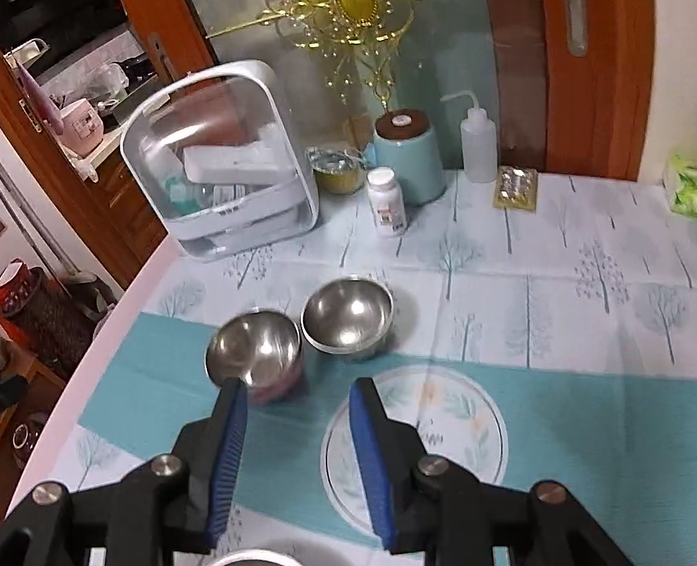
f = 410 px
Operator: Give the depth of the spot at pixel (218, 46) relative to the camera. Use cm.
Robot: About 64.5 cm.
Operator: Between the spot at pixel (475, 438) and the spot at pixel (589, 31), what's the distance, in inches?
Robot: About 23.7 in.
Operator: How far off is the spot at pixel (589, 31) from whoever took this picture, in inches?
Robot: I'd say 17.6 in.
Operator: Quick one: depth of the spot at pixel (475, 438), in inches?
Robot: Roughly 15.6 in from the viewpoint.
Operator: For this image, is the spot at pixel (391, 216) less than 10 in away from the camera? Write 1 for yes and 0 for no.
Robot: 0
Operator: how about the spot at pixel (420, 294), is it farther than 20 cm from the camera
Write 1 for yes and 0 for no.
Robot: 1
